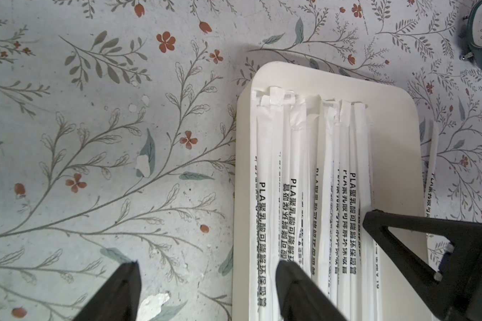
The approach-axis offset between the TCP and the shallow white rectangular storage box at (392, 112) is 0.171 m.
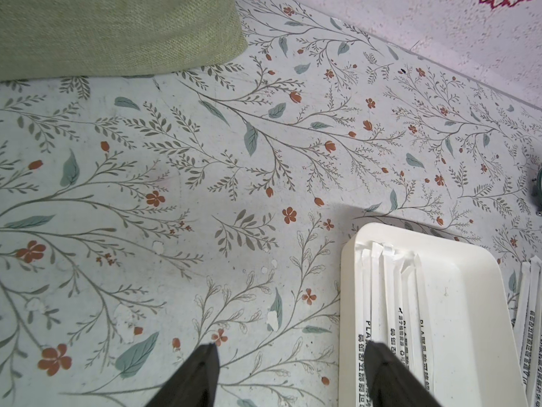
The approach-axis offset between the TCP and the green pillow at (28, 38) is 0.132 m.
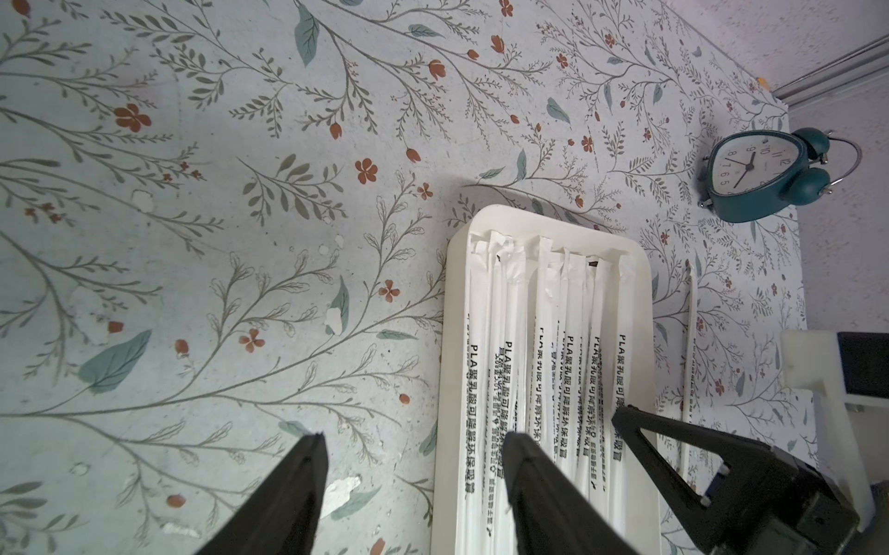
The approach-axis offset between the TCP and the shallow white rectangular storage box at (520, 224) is 0.149 m.
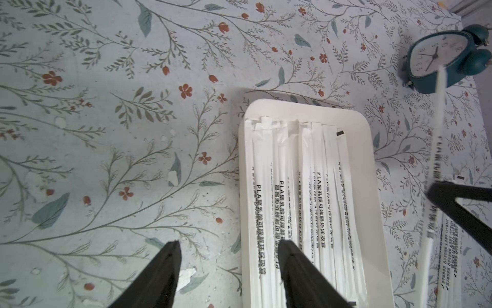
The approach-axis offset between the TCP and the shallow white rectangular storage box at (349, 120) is 0.170 m.
